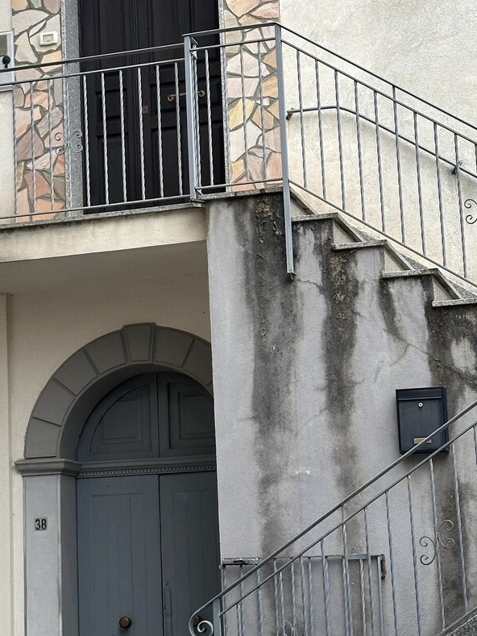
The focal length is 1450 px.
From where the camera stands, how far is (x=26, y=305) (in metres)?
10.1

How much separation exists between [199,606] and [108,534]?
2.63ft

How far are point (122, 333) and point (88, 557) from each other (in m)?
1.59

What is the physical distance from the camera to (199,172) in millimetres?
9458

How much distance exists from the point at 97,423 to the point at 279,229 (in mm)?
2299

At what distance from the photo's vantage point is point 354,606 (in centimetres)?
855

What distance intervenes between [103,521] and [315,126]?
3.10 metres

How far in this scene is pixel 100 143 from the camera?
10529 millimetres

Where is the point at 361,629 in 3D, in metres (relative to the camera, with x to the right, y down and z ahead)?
(0.71, 1.81, 8.51)

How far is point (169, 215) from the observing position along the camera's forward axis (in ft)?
29.7

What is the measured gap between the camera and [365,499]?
28.4 feet

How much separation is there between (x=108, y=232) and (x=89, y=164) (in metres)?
1.41

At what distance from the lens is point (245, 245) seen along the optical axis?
890cm

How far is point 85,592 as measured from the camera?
10064mm

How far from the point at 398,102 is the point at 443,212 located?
0.78 m

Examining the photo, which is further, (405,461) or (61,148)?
(61,148)

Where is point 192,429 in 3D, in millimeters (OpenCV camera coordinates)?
(-325, 776, 10158)

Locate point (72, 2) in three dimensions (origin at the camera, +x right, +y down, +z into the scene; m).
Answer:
(-1.21, -2.30, 10.50)

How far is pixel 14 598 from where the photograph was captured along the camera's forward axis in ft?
32.0
